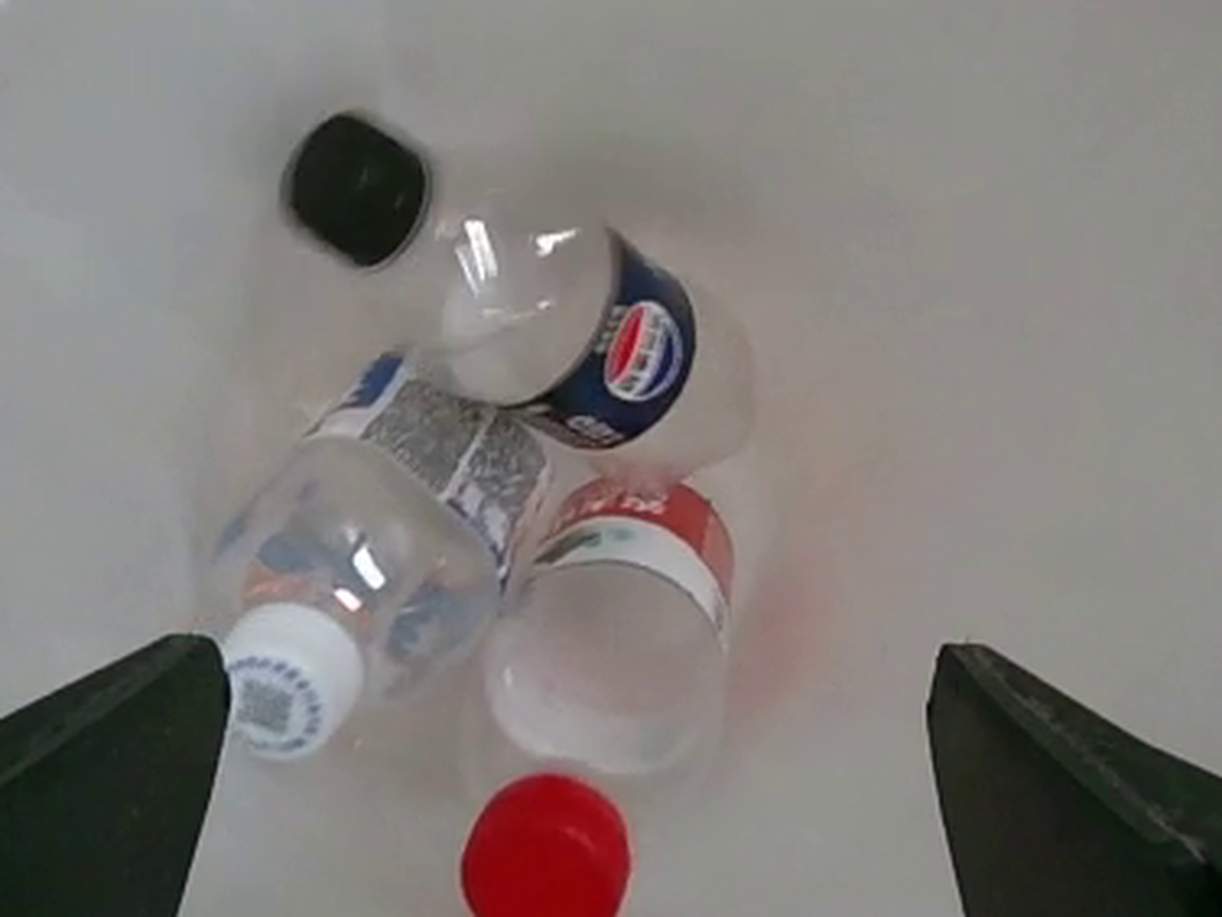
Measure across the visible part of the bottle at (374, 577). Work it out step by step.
True span ≈ 6.2 cm
Opposite edges: (270, 489), (463, 653)
Span in the image = √((463 - 270)² + (653 - 489)²) = 253 px
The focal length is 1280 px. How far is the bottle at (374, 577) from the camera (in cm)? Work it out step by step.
Depth = focal length × true span / span in the image = 1280 × 6.2 / 253 = 31.4 cm
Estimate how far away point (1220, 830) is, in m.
0.089
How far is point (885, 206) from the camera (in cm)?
28.5
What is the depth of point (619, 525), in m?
0.334
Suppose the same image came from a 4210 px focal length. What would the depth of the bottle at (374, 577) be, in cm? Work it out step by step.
Depth = focal length × true span / span in the image = 4210 × 6.2 / 253 = 103.2 cm
